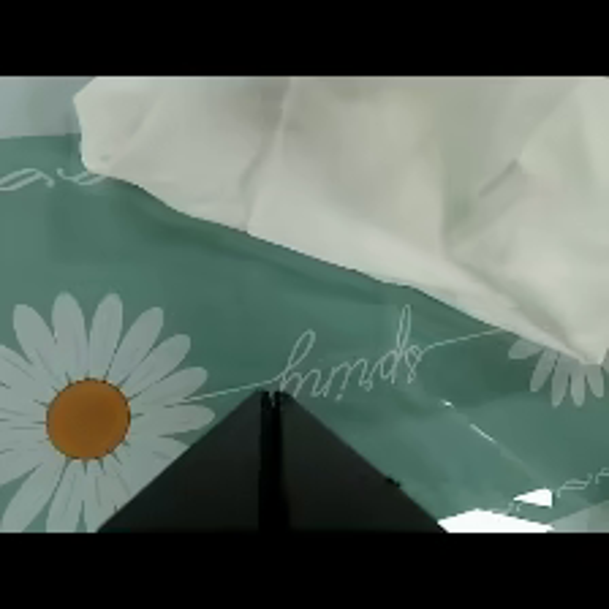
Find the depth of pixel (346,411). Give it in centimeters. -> It's 36.3 centimeters away.
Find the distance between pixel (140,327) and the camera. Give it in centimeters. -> 31.5 centimeters from the camera.
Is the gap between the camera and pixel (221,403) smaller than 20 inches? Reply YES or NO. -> YES
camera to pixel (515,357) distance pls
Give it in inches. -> Roughly 16.3 inches.
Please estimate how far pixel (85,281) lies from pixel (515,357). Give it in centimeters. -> About 26.6 centimeters.
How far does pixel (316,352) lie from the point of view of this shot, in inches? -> Its depth is about 14.0 inches.
